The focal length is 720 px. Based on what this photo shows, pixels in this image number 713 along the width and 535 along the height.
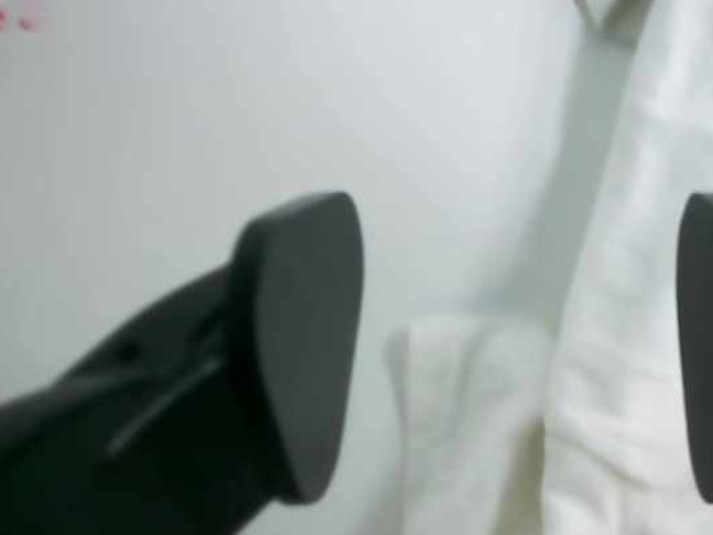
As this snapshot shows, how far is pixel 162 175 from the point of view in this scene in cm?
29.8

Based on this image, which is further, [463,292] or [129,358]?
[463,292]

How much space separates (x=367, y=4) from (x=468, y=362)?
149mm

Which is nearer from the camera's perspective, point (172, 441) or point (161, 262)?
point (172, 441)

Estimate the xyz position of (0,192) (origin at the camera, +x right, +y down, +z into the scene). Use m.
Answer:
(-0.126, -0.027, 0.307)

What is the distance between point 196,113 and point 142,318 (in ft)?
0.722

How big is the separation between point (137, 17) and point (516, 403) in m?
0.212

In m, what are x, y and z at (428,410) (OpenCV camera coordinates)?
(0.026, 0.050, 0.255)

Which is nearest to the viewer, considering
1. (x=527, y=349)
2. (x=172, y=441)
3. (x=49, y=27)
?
(x=172, y=441)

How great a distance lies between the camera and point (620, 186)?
8.93 inches

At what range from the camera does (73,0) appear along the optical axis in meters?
0.320

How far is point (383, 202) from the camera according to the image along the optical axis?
280 millimetres

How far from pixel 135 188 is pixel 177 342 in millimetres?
223

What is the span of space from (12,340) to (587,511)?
0.695 ft

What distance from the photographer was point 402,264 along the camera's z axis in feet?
0.896

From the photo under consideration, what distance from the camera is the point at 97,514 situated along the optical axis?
0.245ft

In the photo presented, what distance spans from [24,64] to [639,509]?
279mm

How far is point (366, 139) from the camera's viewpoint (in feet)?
0.940

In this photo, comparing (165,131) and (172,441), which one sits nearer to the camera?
(172,441)

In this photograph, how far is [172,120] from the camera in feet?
0.991

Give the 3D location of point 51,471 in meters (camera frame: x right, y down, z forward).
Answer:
(-0.025, 0.018, 0.070)

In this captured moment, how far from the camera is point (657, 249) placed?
0.691 feet

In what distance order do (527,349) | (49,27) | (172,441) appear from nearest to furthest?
(172,441) < (527,349) < (49,27)
